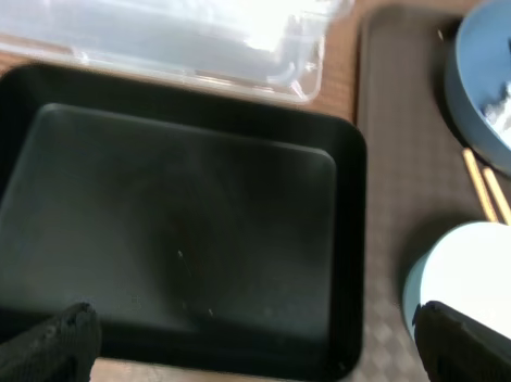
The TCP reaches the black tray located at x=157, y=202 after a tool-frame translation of 3 inches left, 2 inches down and 7 inches forward.
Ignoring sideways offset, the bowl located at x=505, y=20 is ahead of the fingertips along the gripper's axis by 13 inches.
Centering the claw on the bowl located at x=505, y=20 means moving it 10 inches right and 3 inches up.
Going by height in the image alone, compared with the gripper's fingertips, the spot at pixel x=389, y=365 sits lower.
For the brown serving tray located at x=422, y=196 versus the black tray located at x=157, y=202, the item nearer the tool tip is the black tray.
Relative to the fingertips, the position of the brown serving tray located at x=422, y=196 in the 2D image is higher.
